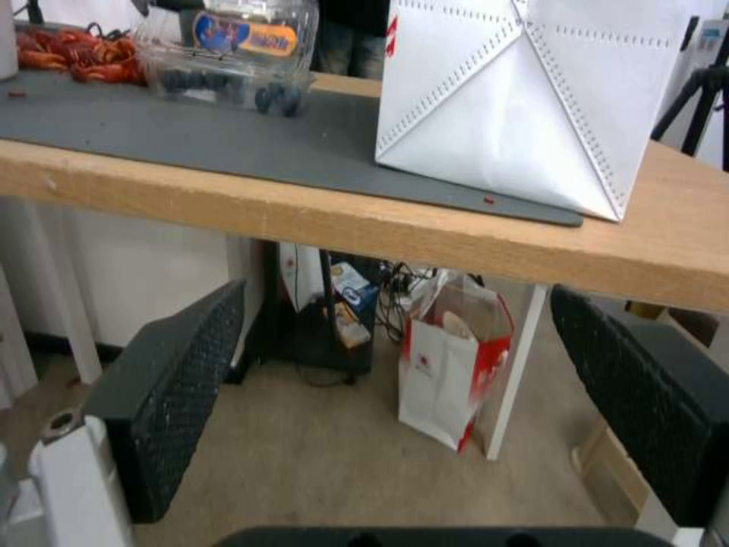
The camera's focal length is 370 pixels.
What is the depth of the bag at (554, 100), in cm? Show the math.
True size ≈ 19.9 cm
Endpoints: (383, 84), (658, 111)
Apparent size = √((658 - 383)² + (111 - 84)²) = 276 px
Depth = focal length × true size / apparent size = 370 × 19.9 / 276 = 26.7 cm
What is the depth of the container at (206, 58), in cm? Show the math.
True size ≈ 20.5 cm
Endpoints: (139, 58), (310, 58)
Apparent size = 310 - 139 = 171 px
Depth = focal length × true size / apparent size = 370 × 20.5 / 171 = 44.4 cm
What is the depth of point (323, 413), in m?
1.201
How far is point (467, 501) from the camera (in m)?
1.044
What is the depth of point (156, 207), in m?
0.244
